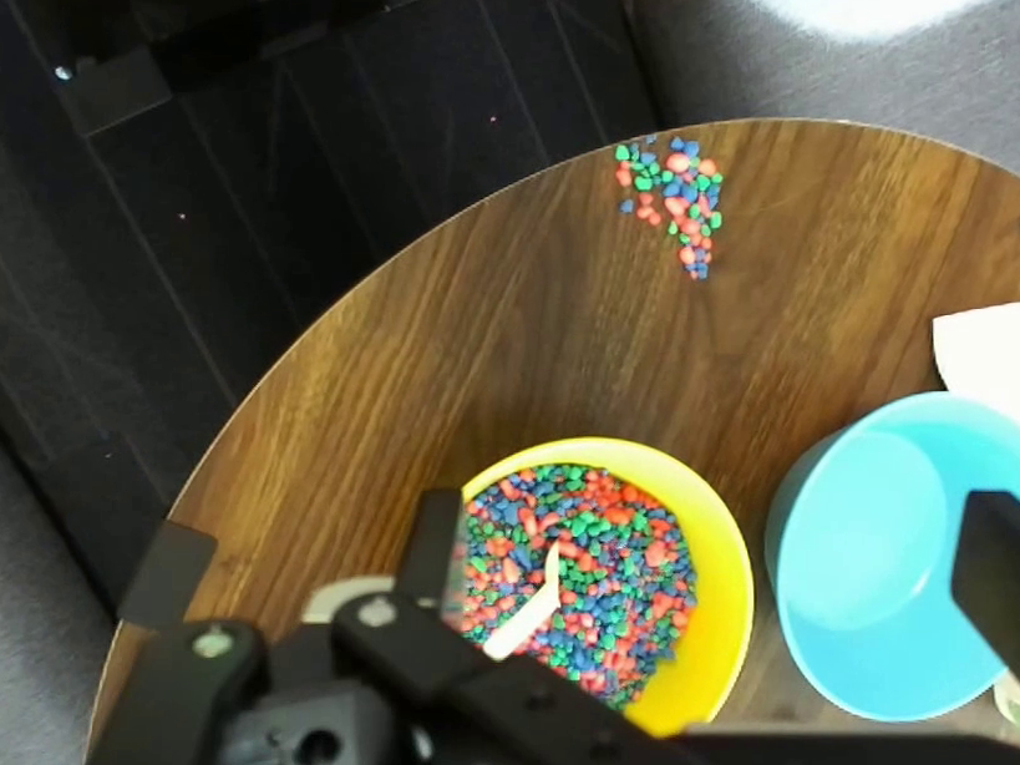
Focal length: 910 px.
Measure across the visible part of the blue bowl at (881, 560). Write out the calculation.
Physical span: about 17.1 cm
Edges: (836, 705), (969, 399)
Span in the image = sqrt((969 - 836)^2 + (705 - 399)^2) = 334 px
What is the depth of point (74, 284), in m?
1.32
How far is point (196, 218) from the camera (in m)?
1.35
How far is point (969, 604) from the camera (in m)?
0.16
